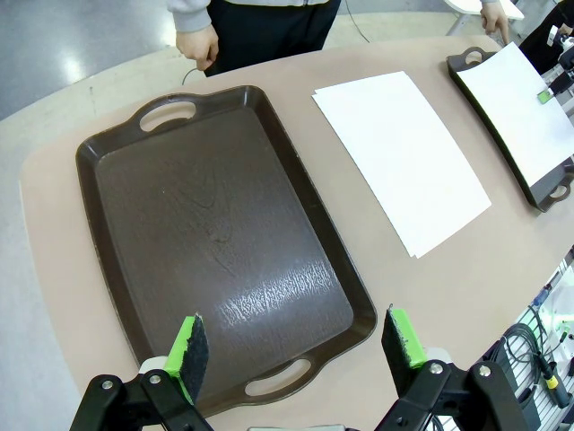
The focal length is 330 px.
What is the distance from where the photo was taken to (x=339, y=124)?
49.3 cm

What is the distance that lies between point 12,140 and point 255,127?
1606 mm

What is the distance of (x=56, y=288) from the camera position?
34.4 centimetres

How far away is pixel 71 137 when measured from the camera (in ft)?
1.329

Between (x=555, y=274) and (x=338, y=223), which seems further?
(x=555, y=274)

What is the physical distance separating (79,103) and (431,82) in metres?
1.584

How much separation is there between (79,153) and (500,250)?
68.5 centimetres

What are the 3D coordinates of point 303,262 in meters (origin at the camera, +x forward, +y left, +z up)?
(0.411, -0.022, -0.055)

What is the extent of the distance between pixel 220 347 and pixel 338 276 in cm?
17.3

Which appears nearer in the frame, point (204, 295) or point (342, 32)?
point (204, 295)

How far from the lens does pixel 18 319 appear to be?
1013 millimetres

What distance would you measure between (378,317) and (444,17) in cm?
294.5

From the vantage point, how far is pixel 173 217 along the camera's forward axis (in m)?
0.398

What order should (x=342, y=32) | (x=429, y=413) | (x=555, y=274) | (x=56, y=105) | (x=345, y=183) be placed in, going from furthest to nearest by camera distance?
(x=342, y=32) > (x=56, y=105) > (x=555, y=274) > (x=345, y=183) > (x=429, y=413)

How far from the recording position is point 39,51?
1.233 meters

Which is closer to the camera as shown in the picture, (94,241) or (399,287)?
(94,241)

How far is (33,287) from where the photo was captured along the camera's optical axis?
1073 millimetres

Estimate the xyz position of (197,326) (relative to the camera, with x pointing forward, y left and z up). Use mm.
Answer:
(126, 37, -44)

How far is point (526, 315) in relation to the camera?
62.2 centimetres

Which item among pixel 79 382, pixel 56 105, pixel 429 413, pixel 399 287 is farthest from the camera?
pixel 56 105

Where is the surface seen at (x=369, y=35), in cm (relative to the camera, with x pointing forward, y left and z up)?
(192.0, -56.9, 125.2)

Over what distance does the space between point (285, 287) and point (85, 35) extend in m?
1.868

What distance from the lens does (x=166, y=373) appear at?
0.090 meters
